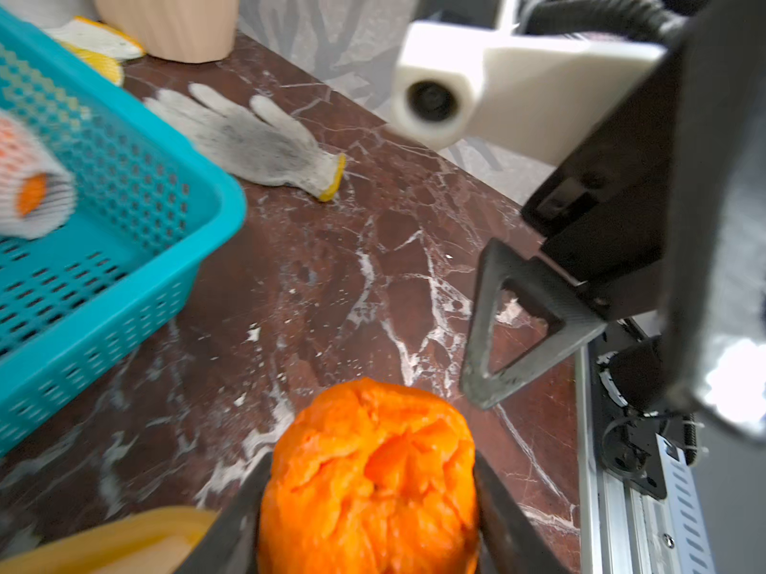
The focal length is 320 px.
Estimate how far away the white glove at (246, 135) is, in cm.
38.7
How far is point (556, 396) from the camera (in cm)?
33.4
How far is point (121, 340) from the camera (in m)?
0.194
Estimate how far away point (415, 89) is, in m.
0.119
